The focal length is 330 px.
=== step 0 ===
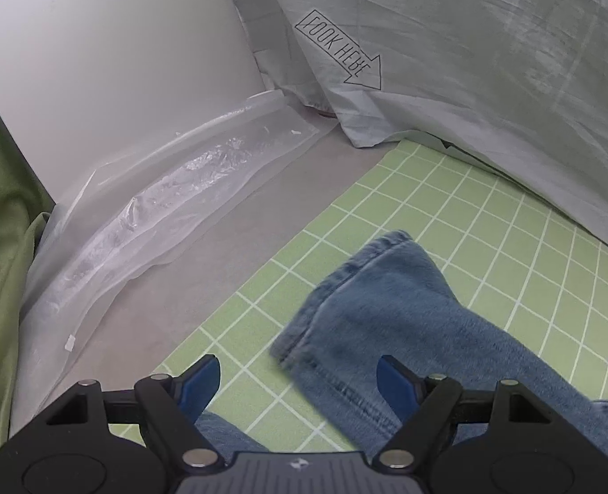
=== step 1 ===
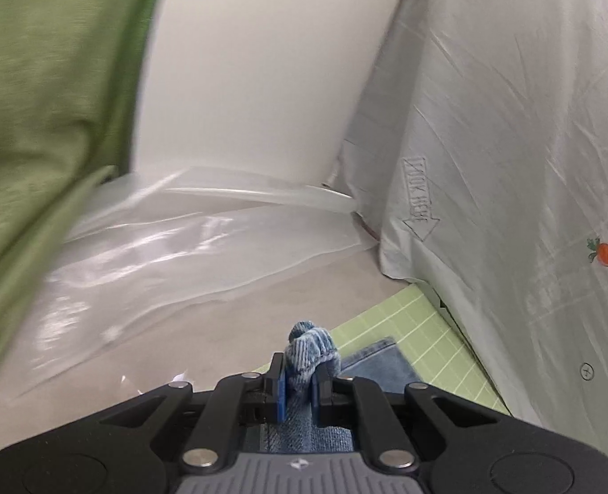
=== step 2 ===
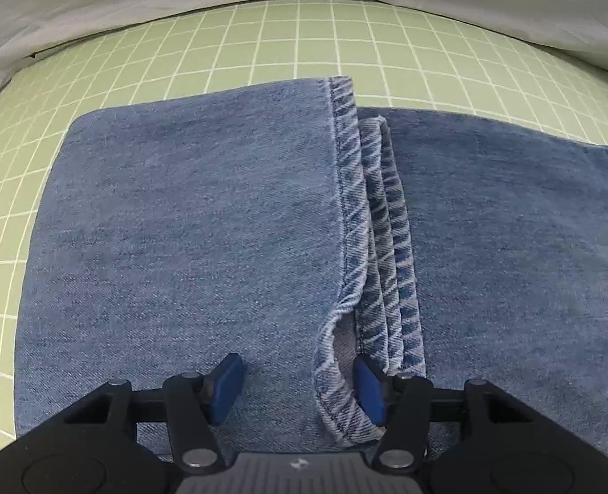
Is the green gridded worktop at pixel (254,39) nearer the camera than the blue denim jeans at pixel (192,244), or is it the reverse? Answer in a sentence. When the green gridded worktop at pixel (254,39) and the blue denim jeans at pixel (192,244) are compared by distance to the camera, the closer is the blue denim jeans.
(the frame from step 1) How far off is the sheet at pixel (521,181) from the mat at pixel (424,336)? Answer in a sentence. Going straight from the mat at pixel (424,336) to the sheet at pixel (521,181) covers 0.268 m.
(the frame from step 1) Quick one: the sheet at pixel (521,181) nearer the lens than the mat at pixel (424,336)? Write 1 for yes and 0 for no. 1
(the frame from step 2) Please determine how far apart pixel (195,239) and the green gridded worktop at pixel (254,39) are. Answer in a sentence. Going straight from pixel (195,239) to the green gridded worktop at pixel (254,39) covers 0.244 m.
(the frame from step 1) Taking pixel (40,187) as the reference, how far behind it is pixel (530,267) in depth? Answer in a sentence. Taking pixel (40,187) as the reference, pixel (530,267) is farther away by 0.102 m.
